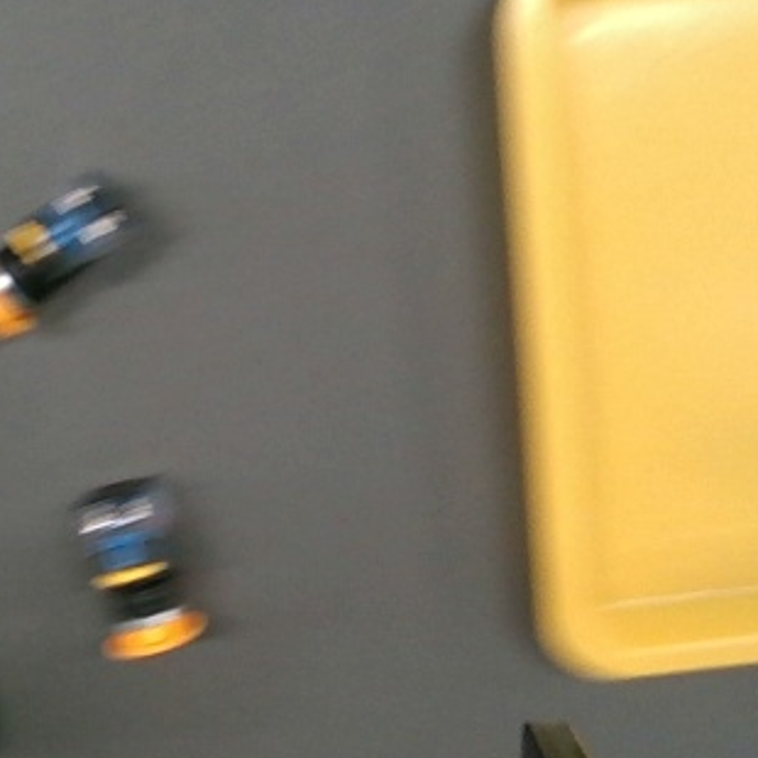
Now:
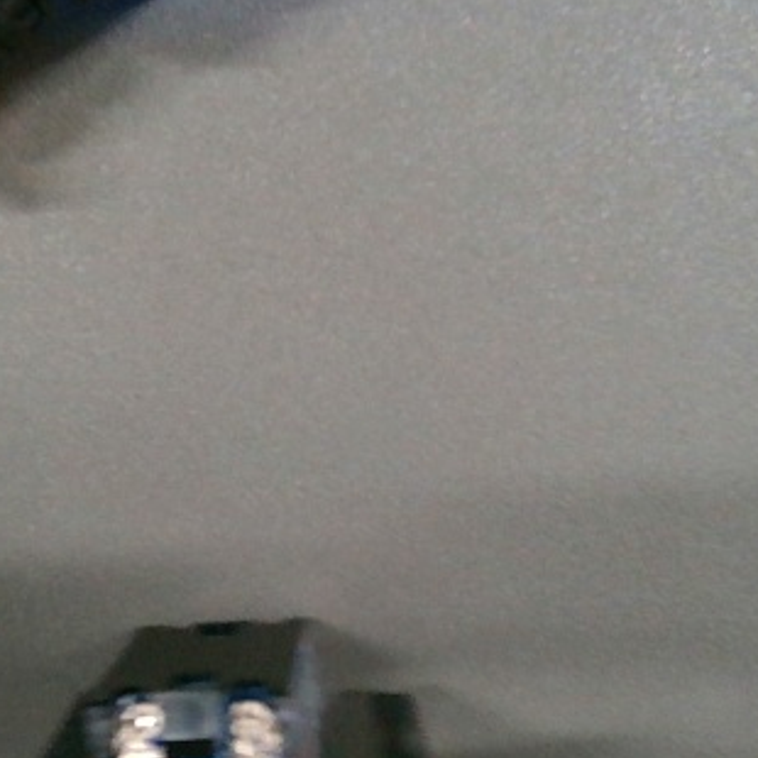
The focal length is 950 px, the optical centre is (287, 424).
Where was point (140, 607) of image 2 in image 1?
[109, 475]
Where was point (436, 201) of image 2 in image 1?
[203, 327]
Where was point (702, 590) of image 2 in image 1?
[308, 458]
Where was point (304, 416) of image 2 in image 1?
[162, 404]
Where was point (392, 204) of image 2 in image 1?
[188, 329]
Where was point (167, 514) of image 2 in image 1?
[116, 441]
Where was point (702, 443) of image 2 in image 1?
[303, 407]
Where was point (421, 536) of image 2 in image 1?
[207, 444]
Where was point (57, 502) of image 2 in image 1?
[76, 439]
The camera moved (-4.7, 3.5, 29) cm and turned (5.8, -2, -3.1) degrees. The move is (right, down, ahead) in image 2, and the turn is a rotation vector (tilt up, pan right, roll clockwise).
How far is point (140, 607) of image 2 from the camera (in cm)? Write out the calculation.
Same point in image 1: (109, 475)
Lens distortion: small
With the camera's turn undone = (109, 475) rotated by (-5.8, 2, 3.1) degrees = (136, 563)
Disparity in y = 563 - 607 = -44 px
Pixels from centre = 563 - 424 = 139 px
Depth = (focal length · move down - pixels from centre · move ahead) / disparity = (950 · 3.5 - 139 · 29) / (-44) = (3325 - 4031) / (-44) = -706 / (-44) = 16.0 cm
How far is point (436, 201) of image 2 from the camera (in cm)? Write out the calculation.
Same point in image 1: (203, 327)
Lens distortion: small
With the camera's turn undone = (203, 327) rotated by (-5.8, 2, 3.1) degrees = (239, 420)
Disparity in y = 420 - 201 = 219 px
Pixels from centre = 420 - 424 = -4 px
Depth = (focal length · move down - pixels from centre · move ahead) / disparity = (950 · 3.5 - (-4) · 29) / 219 = (3325 - (-116)) / 219 = 3441 / 219 = 15.7 cm
